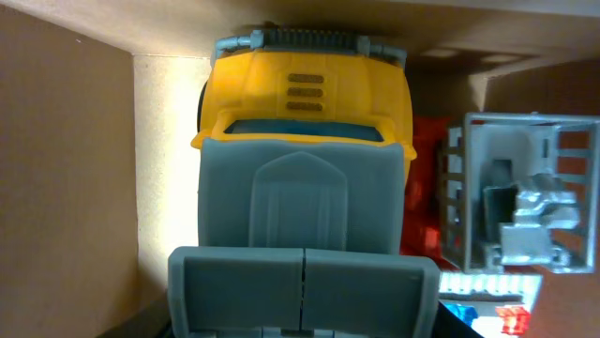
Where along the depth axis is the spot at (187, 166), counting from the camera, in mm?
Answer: 161 mm, roughly.
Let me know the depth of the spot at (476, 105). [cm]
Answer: Looks like 15.1 cm.
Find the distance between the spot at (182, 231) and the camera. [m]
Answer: Close to 0.167 m.
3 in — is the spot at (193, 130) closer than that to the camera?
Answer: No.
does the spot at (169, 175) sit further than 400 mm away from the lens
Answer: No.
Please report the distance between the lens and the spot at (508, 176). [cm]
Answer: I'd say 9.1 cm.
